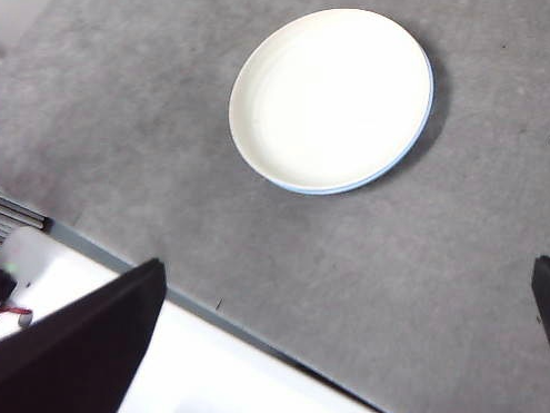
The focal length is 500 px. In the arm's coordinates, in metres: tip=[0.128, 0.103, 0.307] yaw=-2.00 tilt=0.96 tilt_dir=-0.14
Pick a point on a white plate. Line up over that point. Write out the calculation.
White plate: pixel (331, 101)
Going straight down, the gripper lands at: (500, 391)
Gap right in the image ≈ -0.124 m
Gap up in the image ≈ 0.263 m
Image right, in the arm's axes = (cos(yaw), sin(yaw)) = (cos(-2.00), sin(-2.00)) = (-0.416, -0.909)
Image up, in the arm's axes = (-sin(yaw), cos(yaw)) = (0.909, -0.416)
Move = gap right × image right + gap up × image up = -0.124 × (-0.416, -0.909) + 0.263 × (0.909, -0.416) = (0.291, 0.003) m
Goal = tip + move = (0.128, 0.103) + (0.291, 0.003) = (0.419, 0.106) m
Distance to move = √(0.291² + 0.003²) = 0.291 m
Lined up before the move (within 0.02 m)? 0.291 ≥ 0.02, so no
